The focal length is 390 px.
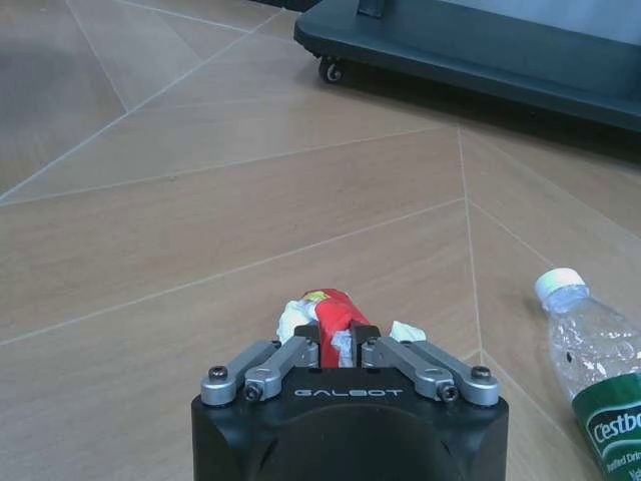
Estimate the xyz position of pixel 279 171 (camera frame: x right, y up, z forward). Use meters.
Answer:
(-0.039, 0.077, 0.416)

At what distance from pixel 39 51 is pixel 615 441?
0.741 m

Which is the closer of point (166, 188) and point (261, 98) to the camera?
point (166, 188)

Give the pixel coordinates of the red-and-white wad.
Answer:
[330, 313]

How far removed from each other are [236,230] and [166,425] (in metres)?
0.168

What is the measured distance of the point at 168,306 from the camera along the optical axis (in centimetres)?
27.4

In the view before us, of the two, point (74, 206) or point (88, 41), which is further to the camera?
point (88, 41)

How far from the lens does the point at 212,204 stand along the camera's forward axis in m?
0.361

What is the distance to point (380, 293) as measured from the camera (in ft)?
1.022

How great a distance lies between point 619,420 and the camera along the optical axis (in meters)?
0.193

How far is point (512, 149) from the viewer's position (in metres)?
0.538

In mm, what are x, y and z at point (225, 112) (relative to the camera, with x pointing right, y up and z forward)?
(-115, 167, 496)

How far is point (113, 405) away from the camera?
220mm

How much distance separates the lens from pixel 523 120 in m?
0.618

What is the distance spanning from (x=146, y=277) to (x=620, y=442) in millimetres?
300

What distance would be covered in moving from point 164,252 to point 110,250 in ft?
0.133

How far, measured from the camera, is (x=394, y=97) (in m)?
0.610

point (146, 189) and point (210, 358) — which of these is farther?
point (146, 189)
